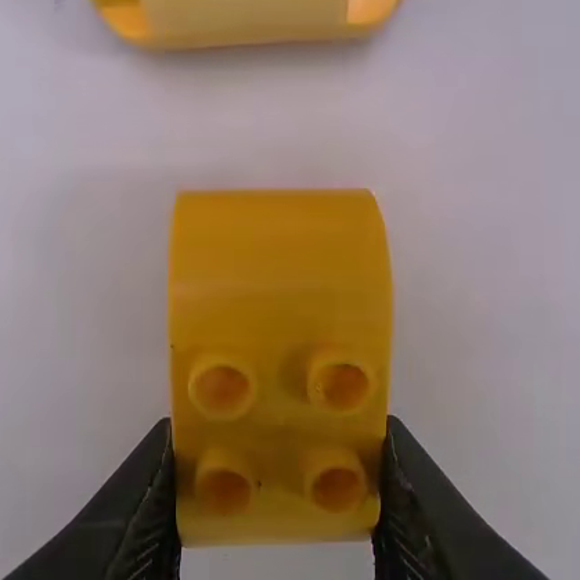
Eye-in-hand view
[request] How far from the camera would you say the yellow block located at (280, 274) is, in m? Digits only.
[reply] 0.074
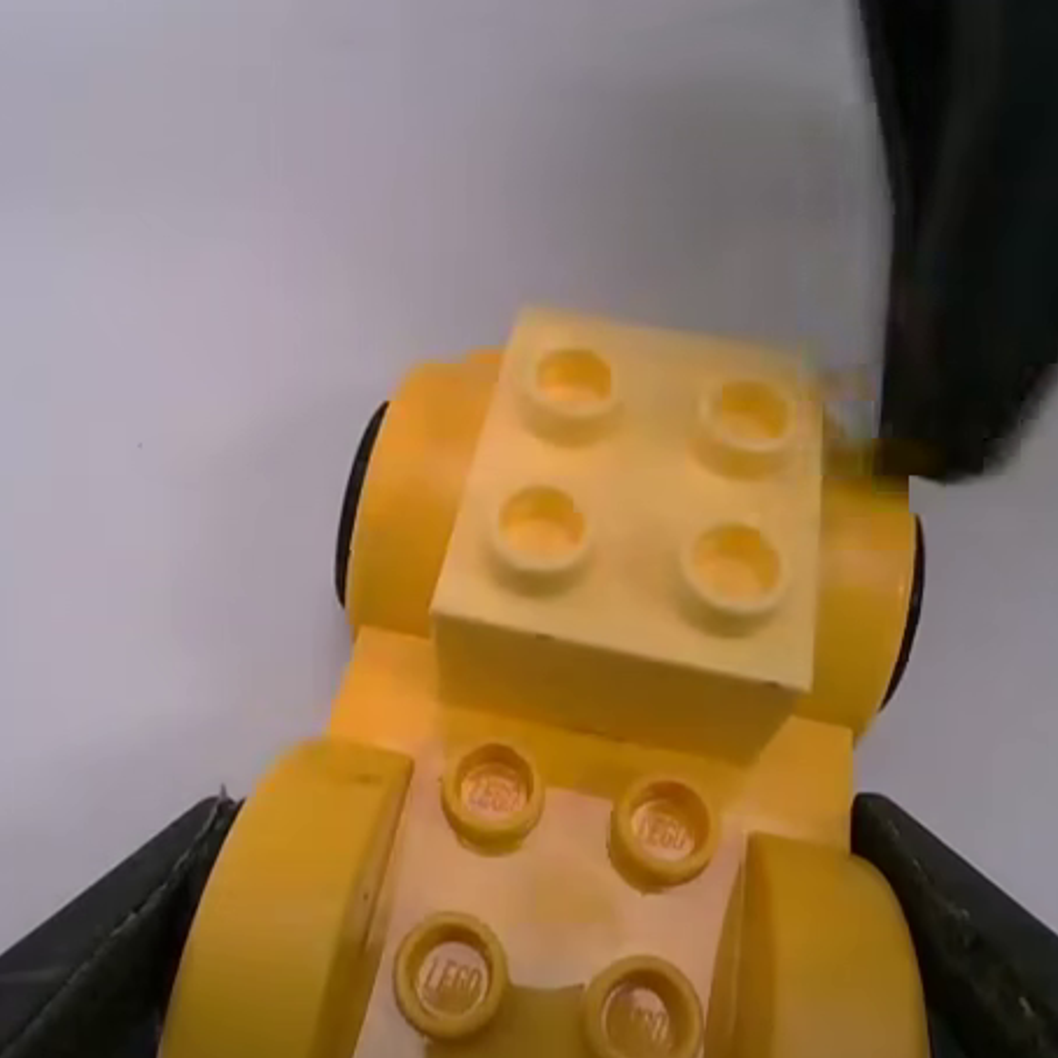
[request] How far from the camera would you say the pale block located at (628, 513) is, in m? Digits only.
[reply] 0.076
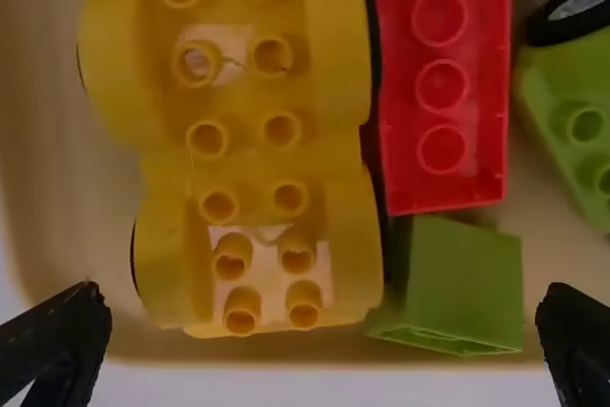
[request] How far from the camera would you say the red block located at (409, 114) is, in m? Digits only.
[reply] 0.110
